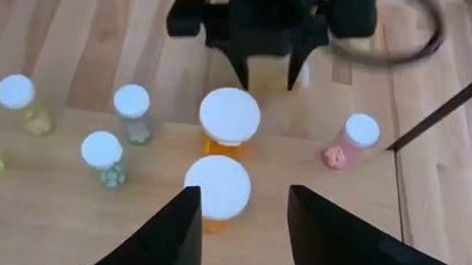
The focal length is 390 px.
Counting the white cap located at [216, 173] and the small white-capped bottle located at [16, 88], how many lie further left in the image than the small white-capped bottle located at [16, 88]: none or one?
none
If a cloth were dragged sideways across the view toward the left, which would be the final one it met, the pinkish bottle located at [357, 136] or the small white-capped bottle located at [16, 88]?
the small white-capped bottle
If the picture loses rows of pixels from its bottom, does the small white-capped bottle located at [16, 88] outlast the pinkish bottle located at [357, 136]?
yes
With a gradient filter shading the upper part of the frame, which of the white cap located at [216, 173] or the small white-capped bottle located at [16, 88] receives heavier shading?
the small white-capped bottle
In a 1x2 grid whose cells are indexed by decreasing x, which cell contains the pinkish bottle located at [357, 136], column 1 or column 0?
column 0
